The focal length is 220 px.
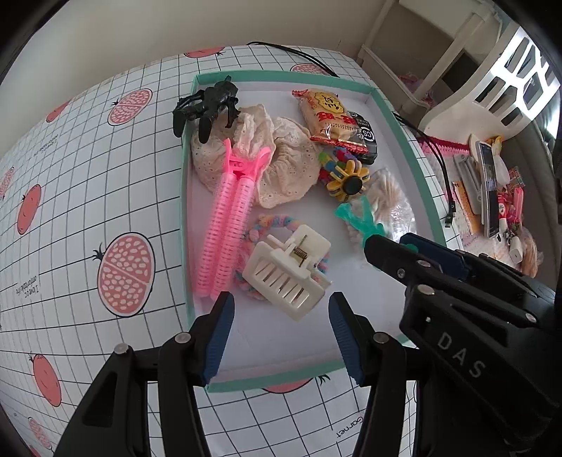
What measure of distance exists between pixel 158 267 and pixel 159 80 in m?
0.27

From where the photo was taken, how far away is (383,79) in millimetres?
314

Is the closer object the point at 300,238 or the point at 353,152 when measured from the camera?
the point at 300,238

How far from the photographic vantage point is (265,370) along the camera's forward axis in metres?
0.15

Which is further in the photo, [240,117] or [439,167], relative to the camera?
[439,167]

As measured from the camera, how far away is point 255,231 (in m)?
0.17

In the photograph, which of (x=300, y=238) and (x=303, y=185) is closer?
(x=300, y=238)

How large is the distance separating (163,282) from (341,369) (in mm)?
168

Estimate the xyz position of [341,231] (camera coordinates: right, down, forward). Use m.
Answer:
(0.057, -0.009, 0.187)

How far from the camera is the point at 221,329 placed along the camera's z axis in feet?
0.29

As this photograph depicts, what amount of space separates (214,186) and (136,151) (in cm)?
10.7

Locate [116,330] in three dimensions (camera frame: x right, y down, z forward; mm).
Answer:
(-138, 76, 132)

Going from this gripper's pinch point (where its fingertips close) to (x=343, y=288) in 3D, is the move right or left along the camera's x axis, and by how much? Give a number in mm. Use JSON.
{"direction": "right", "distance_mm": 56}

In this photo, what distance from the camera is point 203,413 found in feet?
0.44

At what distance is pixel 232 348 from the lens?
15.1cm

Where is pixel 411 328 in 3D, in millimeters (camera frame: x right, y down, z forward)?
(53, 35, 69)

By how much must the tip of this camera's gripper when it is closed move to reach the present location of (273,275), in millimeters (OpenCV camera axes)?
(-3, -13, 3)

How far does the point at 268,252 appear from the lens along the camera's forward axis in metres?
0.13

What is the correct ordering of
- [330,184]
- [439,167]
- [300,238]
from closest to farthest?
[300,238]
[330,184]
[439,167]

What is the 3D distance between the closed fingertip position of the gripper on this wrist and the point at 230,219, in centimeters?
5.8

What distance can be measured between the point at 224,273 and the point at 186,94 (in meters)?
0.23

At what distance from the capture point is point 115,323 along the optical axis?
0.440 ft

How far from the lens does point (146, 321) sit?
141 mm

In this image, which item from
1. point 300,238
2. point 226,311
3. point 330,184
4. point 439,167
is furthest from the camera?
point 439,167

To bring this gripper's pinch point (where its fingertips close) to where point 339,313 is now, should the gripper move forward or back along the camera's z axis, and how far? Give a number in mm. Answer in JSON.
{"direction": "back", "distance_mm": 36}

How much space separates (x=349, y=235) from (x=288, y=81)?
0.686ft

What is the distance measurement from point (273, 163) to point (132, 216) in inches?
5.27
